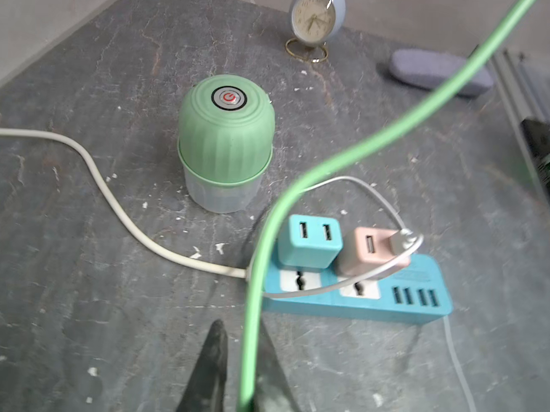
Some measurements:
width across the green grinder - 0.079m.
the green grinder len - 0.123m.
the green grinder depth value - 0.216m.
